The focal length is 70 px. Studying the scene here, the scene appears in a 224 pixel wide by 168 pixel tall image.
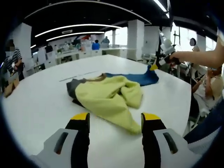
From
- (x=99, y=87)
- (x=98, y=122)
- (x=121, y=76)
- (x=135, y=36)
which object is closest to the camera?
(x=98, y=122)

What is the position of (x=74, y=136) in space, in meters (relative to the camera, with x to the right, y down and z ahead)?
(-0.039, 0.052, 0.049)

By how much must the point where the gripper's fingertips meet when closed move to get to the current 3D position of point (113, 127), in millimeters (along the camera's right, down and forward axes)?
(-1, 65, 40)

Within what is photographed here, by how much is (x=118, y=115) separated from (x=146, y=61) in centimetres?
353.2

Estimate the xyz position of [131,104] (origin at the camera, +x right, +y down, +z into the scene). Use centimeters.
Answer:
(5.4, 7.1, 22.4)

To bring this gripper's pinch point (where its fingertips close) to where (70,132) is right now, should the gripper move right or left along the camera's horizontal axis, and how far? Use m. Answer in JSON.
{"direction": "left", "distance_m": 0.043}

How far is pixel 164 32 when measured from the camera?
9.742 feet

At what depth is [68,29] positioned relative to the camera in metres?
3.924

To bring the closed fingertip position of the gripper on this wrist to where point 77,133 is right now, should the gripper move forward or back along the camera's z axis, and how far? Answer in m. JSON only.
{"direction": "back", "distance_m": 0.069}

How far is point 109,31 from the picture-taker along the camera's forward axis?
211.89 inches

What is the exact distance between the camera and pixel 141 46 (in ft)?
12.680

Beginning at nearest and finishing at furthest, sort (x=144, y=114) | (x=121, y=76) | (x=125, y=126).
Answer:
(x=144, y=114) → (x=125, y=126) → (x=121, y=76)

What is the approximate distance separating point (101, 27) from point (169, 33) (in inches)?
204.04

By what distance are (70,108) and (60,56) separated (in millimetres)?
2429

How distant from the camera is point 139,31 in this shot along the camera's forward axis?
3418 millimetres

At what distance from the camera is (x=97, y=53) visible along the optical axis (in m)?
2.334

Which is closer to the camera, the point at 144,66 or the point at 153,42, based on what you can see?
the point at 144,66

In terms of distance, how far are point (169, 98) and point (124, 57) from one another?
10.280 ft

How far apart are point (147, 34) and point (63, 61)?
5.738 meters

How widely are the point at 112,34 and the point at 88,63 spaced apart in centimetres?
599.5

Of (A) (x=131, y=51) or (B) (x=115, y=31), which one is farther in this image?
(B) (x=115, y=31)

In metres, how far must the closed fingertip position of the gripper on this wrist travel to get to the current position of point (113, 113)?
0.065

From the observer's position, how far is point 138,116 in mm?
194

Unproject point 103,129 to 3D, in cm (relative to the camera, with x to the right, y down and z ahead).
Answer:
(-2.9, 11.9, 15.7)

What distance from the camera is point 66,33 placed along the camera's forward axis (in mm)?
4213

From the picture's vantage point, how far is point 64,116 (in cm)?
17.3
